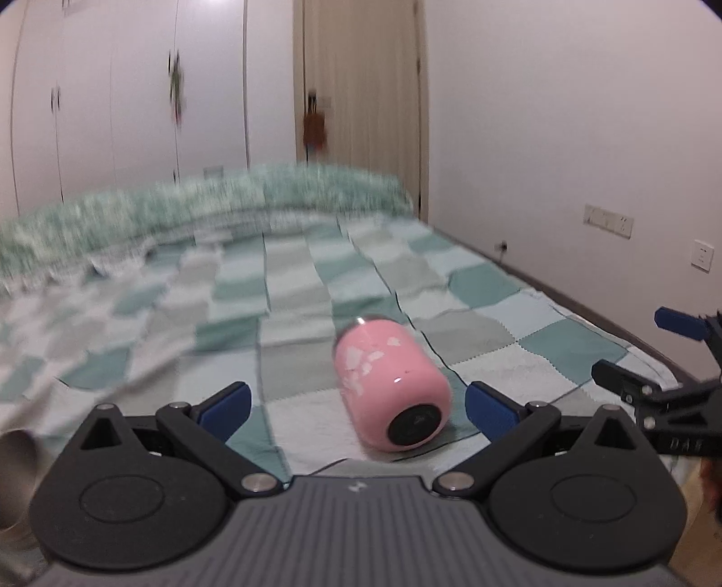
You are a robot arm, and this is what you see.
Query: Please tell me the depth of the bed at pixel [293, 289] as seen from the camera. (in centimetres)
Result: 57.1
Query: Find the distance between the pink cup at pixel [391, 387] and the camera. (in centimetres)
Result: 23.9
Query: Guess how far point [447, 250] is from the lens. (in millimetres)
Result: 659
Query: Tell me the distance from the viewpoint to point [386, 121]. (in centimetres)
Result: 206.0
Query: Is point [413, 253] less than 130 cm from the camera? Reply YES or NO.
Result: YES.
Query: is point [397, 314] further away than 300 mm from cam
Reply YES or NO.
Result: YES.
